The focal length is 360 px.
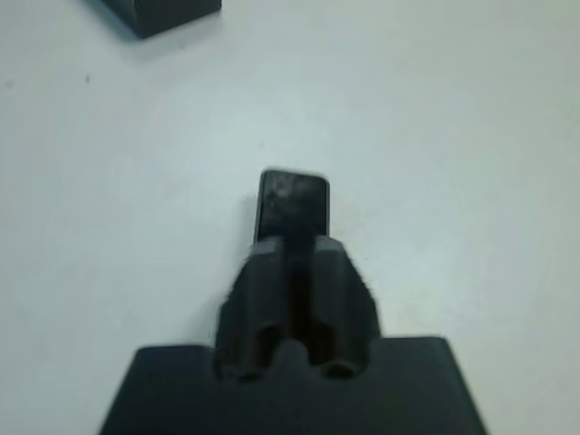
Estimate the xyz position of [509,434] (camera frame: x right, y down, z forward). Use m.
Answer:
(0.078, 0.077, 0.118)

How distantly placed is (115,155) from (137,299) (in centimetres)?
6.3

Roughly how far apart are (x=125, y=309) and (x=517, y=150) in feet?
0.647

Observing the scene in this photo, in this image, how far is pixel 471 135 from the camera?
0.619 feet

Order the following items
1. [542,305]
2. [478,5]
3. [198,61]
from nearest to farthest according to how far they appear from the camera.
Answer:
[542,305]
[198,61]
[478,5]

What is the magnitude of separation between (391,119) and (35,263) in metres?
0.165

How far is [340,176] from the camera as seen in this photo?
0.164 m

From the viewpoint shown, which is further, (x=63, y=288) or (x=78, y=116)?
(x=78, y=116)

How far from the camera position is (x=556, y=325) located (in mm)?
141

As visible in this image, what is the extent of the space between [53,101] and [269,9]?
0.122 meters

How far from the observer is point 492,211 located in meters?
0.166

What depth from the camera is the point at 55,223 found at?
0.136 meters

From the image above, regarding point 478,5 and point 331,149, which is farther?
point 478,5

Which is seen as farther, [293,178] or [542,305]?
[542,305]

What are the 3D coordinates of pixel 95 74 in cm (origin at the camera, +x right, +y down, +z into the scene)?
(-8.7, -6.3, 17.2)

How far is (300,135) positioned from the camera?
173 mm

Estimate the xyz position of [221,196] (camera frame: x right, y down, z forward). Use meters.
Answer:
(-0.028, -0.008, 0.151)

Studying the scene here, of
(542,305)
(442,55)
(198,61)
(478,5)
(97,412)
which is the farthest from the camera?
(478,5)

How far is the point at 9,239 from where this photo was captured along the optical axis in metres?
0.130

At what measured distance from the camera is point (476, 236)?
0.518ft

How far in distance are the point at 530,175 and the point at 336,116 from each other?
4.00 inches

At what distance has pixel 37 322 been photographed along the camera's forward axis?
0.388ft

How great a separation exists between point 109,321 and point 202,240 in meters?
0.043
